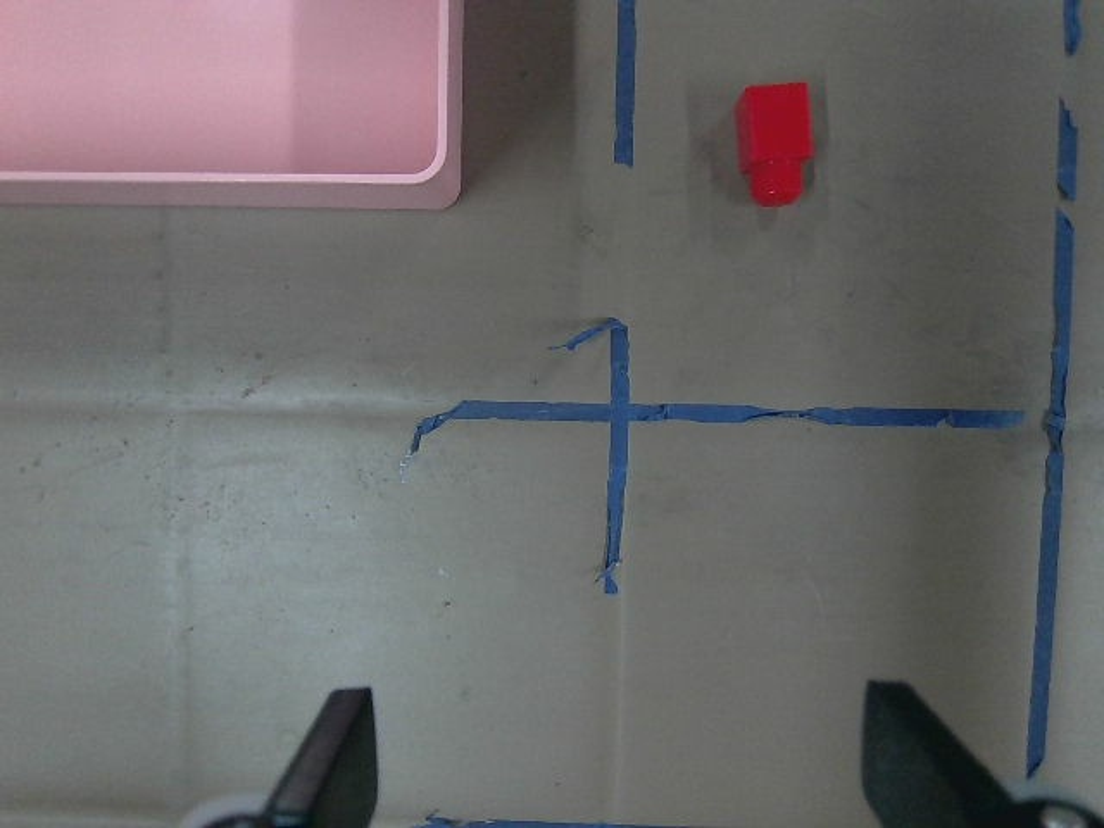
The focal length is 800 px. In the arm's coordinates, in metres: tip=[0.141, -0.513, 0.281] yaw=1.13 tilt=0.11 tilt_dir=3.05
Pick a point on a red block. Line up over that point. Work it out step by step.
Red block: at (771, 112)
Going straight down, the gripper lands at: (598, 522)
Error right in the image: about 0.090 m
Error up in the image: about 0.210 m
Image right, in the arm's axes = (cos(yaw), sin(yaw)) = (cos(1.13), sin(1.13)) = (0.427, 0.904)
Image up, in the arm's axes = (-sin(yaw), cos(yaw)) = (-0.904, 0.427)
Move = error right * image right + error up * image up = 0.090 * (0.427, 0.904) + 0.210 * (-0.904, 0.427) = (-0.151, 0.171) m
Goal = tip + move = (0.141, -0.513) + (-0.151, 0.171) = (-0.010, -0.342) m
Length of the move = sqrt((-0.151)^2 + 0.171^2) = 0.228 m
Lined up already (within 0.02 m)? 0.228 >= 0.02, so no
